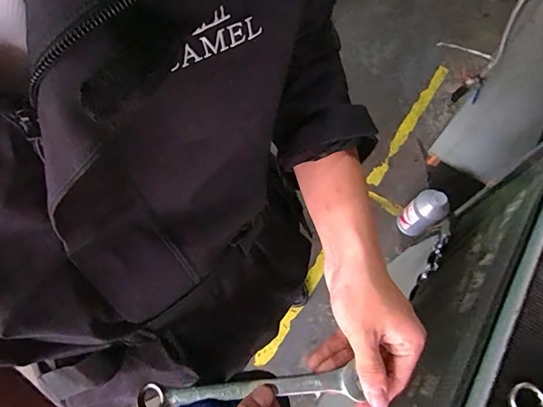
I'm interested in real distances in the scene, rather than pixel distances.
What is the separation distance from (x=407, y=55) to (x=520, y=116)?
752 mm

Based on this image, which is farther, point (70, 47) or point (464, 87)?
point (464, 87)

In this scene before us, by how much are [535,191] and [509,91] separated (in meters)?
0.713

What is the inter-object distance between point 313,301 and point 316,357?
3.431ft

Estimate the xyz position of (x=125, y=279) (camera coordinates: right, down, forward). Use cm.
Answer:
(-10.2, 5.3, 26.9)

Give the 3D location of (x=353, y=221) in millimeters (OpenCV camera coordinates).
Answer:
(70, 15, 356)

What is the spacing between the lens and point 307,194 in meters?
0.393

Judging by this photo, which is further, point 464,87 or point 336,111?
point 464,87

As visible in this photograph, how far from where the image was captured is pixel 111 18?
13.3cm

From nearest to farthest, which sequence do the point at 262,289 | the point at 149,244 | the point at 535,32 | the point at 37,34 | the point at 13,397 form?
the point at 37,34 → the point at 149,244 → the point at 13,397 → the point at 262,289 → the point at 535,32

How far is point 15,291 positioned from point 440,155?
4.460 feet

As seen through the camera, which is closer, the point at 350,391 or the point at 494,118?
the point at 350,391

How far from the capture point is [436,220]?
4.006 feet

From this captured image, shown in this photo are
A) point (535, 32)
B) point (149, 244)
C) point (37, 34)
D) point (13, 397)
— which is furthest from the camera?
point (535, 32)

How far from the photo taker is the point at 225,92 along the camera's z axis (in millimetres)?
225

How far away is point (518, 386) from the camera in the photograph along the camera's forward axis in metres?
0.374

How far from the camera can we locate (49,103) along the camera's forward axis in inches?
5.23

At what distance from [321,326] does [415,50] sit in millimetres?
1220

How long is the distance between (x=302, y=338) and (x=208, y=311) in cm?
100.4

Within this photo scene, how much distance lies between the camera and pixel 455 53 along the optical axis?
172.6 cm

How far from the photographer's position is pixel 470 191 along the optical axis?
1.384 metres

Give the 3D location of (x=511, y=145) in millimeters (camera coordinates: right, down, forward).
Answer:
(640, -160, 1128)

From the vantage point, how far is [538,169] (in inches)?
19.04
